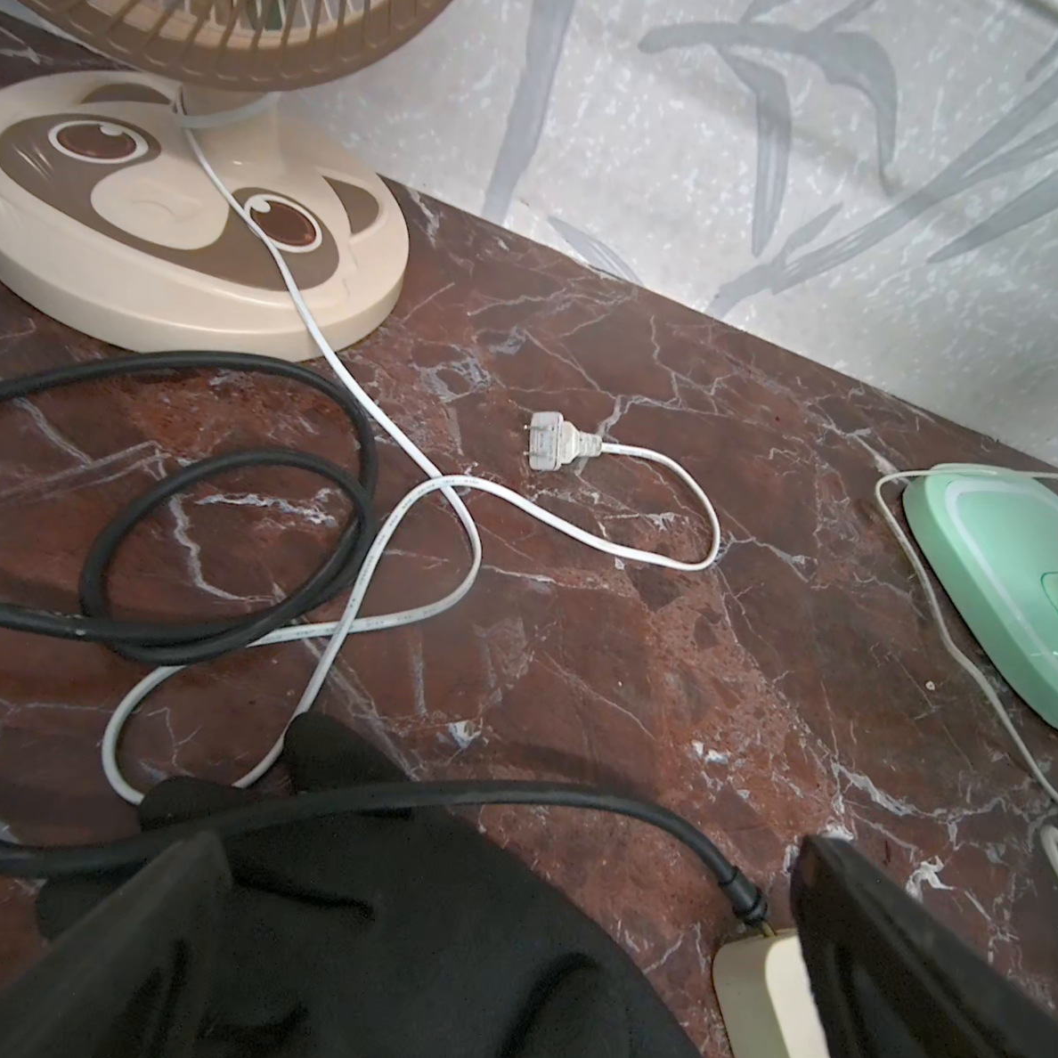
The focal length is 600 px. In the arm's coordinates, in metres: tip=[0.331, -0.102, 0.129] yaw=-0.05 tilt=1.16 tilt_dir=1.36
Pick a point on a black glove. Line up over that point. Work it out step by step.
Black glove: pixel (378, 923)
Spot straight below the gripper: (382, 944)
Gap right in the image ≈ -0.002 m
Gap up in the image ≈ 0.005 m
Image right, in the arm's axes = (cos(yaw), sin(yaw)) = (cos(-0.05), sin(-0.05)) = (0.999, -0.050)
Image up, in the arm's axes = (-sin(yaw), cos(yaw)) = (0.050, 0.999)
Move = gap right × image right + gap up × image up = -0.002 × (0.999, -0.050) + 0.005 × (0.050, 0.999) = (-0.002, 0.005) m
New position = tip + move = (0.331, -0.102) + (-0.002, 0.005) = (0.329, -0.097) m
Distance to move = √((-0.002)² + 0.005²) = 0.005 m
Lined up before moving (within 0.02 m)? 0.005 < 0.02, so yes
